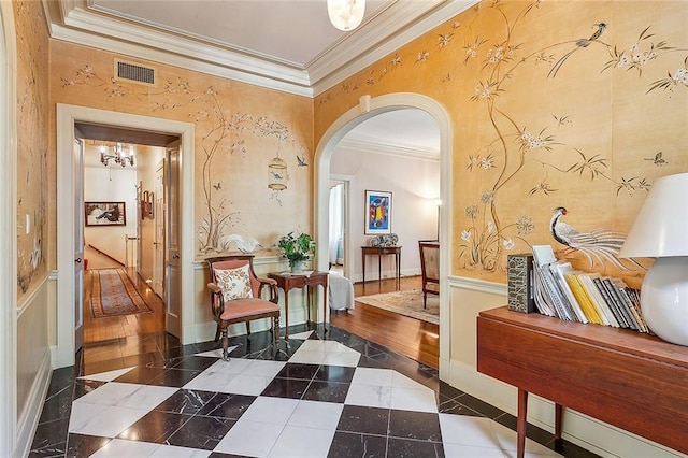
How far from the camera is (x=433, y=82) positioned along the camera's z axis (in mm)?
2887

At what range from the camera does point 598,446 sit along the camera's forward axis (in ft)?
6.29

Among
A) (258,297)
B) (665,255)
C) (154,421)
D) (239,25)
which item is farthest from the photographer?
(258,297)

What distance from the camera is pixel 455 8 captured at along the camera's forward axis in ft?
8.73

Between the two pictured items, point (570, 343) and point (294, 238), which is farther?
point (294, 238)

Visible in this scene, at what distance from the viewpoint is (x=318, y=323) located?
4387 millimetres

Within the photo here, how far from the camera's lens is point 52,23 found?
2.99 m

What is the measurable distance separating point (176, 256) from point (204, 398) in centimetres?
185

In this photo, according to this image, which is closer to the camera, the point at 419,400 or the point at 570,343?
the point at 570,343

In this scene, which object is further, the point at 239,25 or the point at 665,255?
the point at 239,25

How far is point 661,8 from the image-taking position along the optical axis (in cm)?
170

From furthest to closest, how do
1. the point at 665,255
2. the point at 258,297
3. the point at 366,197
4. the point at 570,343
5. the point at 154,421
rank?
the point at 366,197, the point at 258,297, the point at 154,421, the point at 570,343, the point at 665,255

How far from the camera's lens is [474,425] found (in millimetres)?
2176

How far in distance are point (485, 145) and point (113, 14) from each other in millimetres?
3359

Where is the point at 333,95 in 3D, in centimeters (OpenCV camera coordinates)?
(-12, -160, 415)

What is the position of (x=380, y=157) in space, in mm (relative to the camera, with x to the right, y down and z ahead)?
(780, -1549, 7547)

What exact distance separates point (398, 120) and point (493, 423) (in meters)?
4.81

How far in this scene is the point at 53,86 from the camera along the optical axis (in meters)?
3.06

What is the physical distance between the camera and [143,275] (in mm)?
7617

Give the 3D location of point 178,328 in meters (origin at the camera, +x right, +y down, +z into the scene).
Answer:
(-1.79, 1.08, 3.78)

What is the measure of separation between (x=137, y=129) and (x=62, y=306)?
1783 millimetres

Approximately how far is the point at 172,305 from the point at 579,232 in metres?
3.97

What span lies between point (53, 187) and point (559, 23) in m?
4.04
